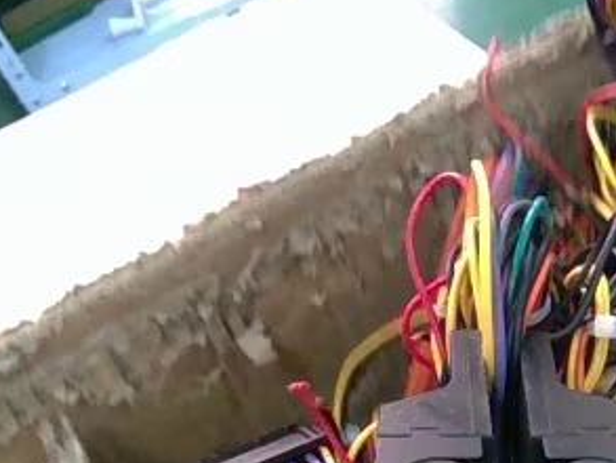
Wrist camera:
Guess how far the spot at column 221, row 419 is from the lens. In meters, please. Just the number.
0.281

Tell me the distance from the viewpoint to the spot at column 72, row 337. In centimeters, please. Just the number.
25.6

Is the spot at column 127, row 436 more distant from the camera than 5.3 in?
yes

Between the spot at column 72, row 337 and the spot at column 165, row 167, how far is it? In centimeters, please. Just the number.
54.5

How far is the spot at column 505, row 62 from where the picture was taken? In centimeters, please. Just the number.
27.8

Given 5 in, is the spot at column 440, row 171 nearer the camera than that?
no

